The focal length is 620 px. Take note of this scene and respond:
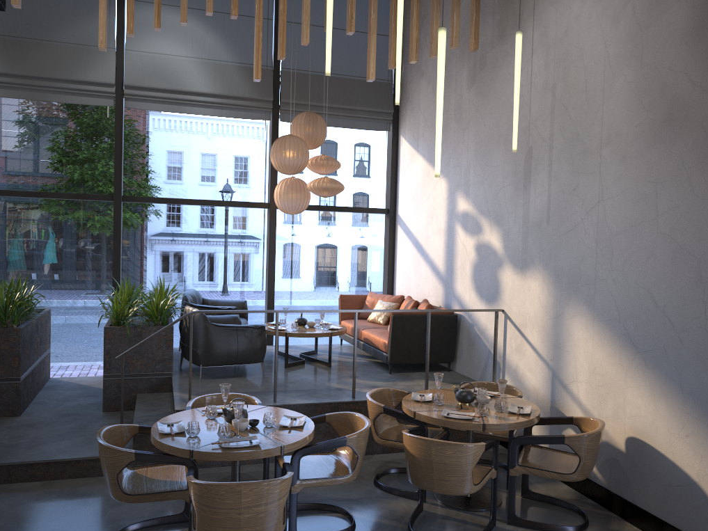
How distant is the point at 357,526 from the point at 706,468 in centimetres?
237

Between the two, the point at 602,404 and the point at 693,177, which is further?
the point at 602,404

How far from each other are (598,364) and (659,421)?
2.35 ft

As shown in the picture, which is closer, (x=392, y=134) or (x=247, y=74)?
(x=247, y=74)

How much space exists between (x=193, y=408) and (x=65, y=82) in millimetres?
5175

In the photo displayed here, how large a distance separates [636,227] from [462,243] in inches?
109

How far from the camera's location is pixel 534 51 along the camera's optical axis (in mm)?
5937

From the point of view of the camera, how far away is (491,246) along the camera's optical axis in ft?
21.8

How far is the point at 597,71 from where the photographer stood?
5070 millimetres

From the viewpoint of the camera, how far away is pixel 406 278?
8.90 m

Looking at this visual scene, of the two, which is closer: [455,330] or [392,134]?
[455,330]

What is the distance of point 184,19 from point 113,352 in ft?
11.2

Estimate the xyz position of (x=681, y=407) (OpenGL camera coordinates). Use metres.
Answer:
(2.23, -0.97, -4.19)

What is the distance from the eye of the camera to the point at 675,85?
14.1 feet

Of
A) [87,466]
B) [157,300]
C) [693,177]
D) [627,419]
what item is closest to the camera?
[693,177]

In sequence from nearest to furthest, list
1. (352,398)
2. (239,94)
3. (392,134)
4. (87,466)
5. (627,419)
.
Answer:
(627,419) → (87,466) → (352,398) → (239,94) → (392,134)

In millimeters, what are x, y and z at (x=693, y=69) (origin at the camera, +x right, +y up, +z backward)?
(2286, 1319, -4159)

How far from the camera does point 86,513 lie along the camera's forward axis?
450cm

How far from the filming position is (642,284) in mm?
4560

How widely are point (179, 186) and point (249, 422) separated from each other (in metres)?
22.0

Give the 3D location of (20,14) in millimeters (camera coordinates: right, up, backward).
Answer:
(-4171, 3135, -7732)

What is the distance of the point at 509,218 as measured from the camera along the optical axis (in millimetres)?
6297

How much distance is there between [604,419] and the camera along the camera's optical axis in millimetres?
4914
